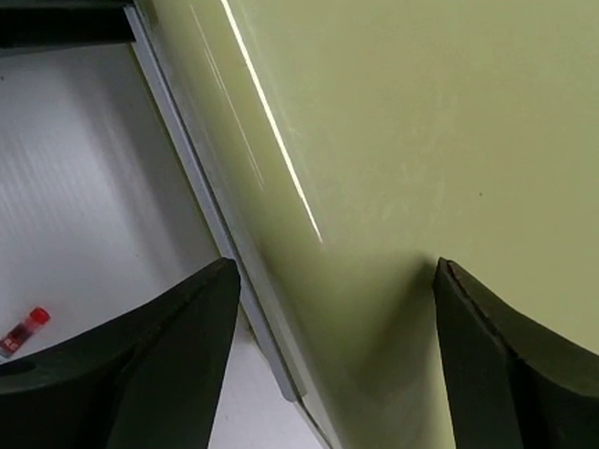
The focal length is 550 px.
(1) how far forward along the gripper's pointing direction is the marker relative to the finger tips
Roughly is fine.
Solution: Approx. 0.05m
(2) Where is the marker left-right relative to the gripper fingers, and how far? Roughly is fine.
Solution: Left 0.17m
